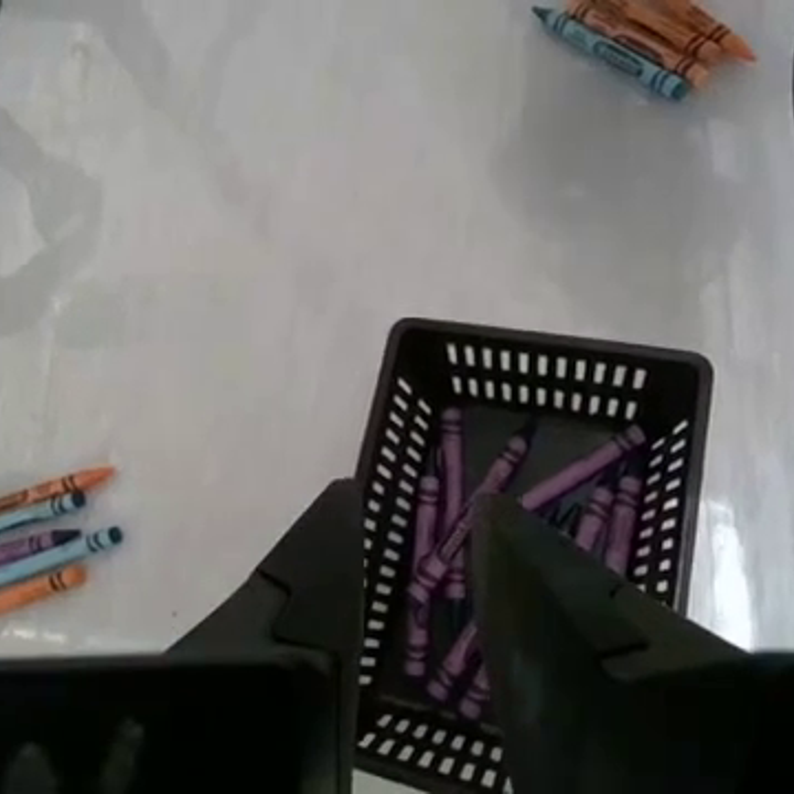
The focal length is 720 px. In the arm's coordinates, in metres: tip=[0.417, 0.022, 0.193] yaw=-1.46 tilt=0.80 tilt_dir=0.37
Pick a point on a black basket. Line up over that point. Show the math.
Black basket: at (578, 387)
Going straight down, the gripper lands at: (502, 633)
Error right in the image ≈ 0.038 m
Error up in the image ≈ 0.085 m
Image right, in the arm's axes = (cos(yaw), sin(yaw)) = (cos(-1.46), sin(-1.46)) = (0.111, -0.994)
Image up, in the arm's axes = (-sin(yaw), cos(yaw)) = (0.994, 0.111)
Move = error right × image right + error up × image up = 0.038 × (0.111, -0.994) + 0.085 × (0.994, 0.111) = (0.089, -0.028) m
Goal = tip + move = (0.417, 0.022) + (0.089, -0.028) = (0.506, -0.006) m
Length of the move = √(0.089² + (-0.028)²) = 0.093 m
Lined up before moving (within 0.02 m)? 0.093 ≥ 0.02, so no
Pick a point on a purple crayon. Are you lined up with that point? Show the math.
Purple crayon: at (589, 466)
Going straight down, the gripper lands at: (502, 633)
Error right in the image ≈ 0.039 m
Error up in the image ≈ 0.060 m
Image right, in the arm's axes = (cos(yaw), sin(yaw)) = (cos(-1.46), sin(-1.46)) = (0.111, -0.994)
Image up, in the arm's axes = (-sin(yaw), cos(yaw)) = (0.994, 0.111)
Move = error right × image right + error up × image up = 0.039 × (0.111, -0.994) + 0.060 × (0.994, 0.111) = (0.064, -0.032) m
Goal = tip + move = (0.417, 0.022) + (0.064, -0.032) = (0.481, -0.010) m
Length of the move = √(0.064² + (-0.032)²) = 0.072 m
Lined up (within 0.02 m)? 0.072 ≥ 0.02, so no
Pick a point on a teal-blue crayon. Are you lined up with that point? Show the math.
Teal-blue crayon: at (627, 62)
Going straight down, the gripper lands at: (502, 633)
Error right in the image ≈ 0.082 m
Error up in the image ≈ 0.256 m
Image right, in the arm's axes = (cos(yaw), sin(yaw)) = (cos(-1.46), sin(-1.46)) = (0.111, -0.994)
Image up, in the arm's axes = (-sin(yaw), cos(yaw)) = (0.994, 0.111)
Move = error right × image right + error up × image up = 0.082 × (0.111, -0.994) + 0.256 × (0.994, 0.111) = (0.264, -0.053) m
Goal = tip + move = (0.417, 0.022) + (0.264, -0.053) = (0.681, -0.031) m
Length of the move = √(0.264² + (-0.053)²) = 0.269 m
Lined up (within 0.02 m)? 0.269 ≥ 0.02, so no
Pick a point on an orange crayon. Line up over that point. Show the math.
Orange crayon: at (16, 596)
Going straight down, the gripper lands at: (502, 633)
Error right in the image ≈ -0.219 m
Error up in the image ≈ 0.019 m
Image right, in the arm's axes = (cos(yaw), sin(yaw)) = (cos(-1.46), sin(-1.46)) = (0.111, -0.994)
Image up, in the arm's axes = (-sin(yaw), cos(yaw)) = (0.994, 0.111)
Move = error right × image right + error up × image up = -0.219 × (0.111, -0.994) + 0.019 × (0.994, 0.111) = (-0.005, 0.220) m
Goal = tip + move = (0.417, 0.022) + (-0.005, 0.220) = (0.412, 0.242) m
Length of the move = √((-0.005)² + 0.220²) = 0.220 m
Lined up before moving (within 0.02 m)? 0.220 ≥ 0.02, so no
